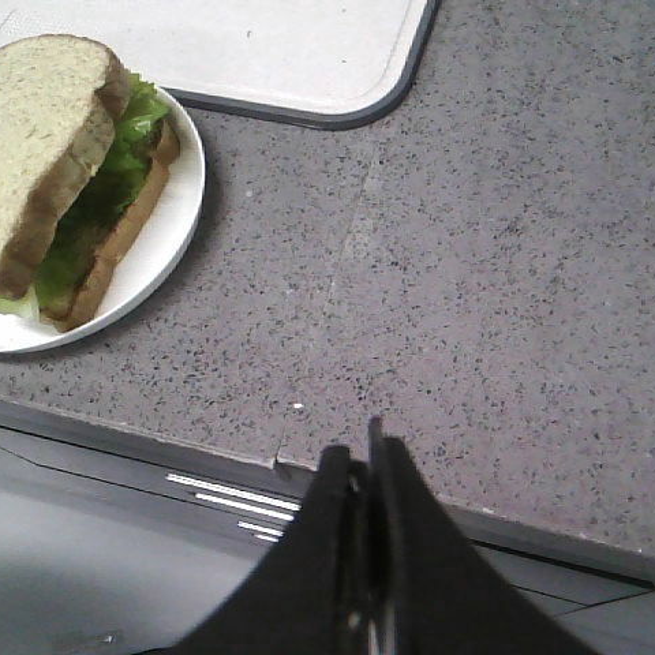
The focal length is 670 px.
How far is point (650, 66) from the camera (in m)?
0.388
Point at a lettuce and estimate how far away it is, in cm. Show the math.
Position in the image: (101, 204)
Edges: (47, 313), (155, 92)
Size in pixels = sqrt((155 - 47)^2 + (313 - 92)^2) = 246 px
Real size ≈ 12.9 cm
Distance = focal length * real size / size in pixels = 670 * 12.9 / 246 = 35.1 cm
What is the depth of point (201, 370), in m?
0.328
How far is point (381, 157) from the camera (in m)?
0.376
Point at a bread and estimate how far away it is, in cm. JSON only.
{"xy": [22, 135], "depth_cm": 31.7}
